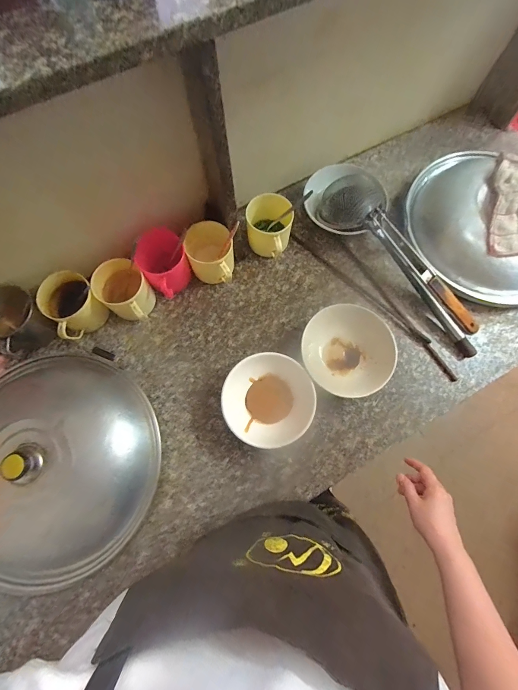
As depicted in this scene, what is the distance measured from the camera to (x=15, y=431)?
0.520 metres

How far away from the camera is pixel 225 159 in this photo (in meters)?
0.468

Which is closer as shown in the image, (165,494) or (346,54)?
(165,494)

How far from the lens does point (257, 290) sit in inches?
28.13

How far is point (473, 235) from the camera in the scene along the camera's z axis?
26.08 inches

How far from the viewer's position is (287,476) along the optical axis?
604 mm

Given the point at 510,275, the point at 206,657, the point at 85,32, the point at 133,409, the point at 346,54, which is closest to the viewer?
the point at 206,657

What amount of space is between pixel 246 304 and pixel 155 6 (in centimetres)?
47.4

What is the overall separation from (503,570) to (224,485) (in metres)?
1.540

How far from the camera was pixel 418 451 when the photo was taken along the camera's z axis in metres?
1.527

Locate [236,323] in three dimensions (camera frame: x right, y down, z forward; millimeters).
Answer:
(-50, -47, 690)

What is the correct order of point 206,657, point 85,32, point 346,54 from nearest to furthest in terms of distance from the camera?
point 206,657 → point 85,32 → point 346,54

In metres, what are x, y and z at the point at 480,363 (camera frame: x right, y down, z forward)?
(0.472, 0.040, 0.666)

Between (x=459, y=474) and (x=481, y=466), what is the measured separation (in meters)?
0.101

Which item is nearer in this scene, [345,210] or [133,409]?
[133,409]

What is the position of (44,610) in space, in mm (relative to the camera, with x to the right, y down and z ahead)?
(-376, 465, 548)

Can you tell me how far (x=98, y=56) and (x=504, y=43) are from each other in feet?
3.287

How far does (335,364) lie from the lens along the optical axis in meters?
0.652

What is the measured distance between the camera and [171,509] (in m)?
0.588

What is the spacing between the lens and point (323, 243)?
2.458ft

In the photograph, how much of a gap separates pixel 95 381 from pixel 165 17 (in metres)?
0.535

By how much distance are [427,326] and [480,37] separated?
2.317ft

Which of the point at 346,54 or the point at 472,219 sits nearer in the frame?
the point at 472,219
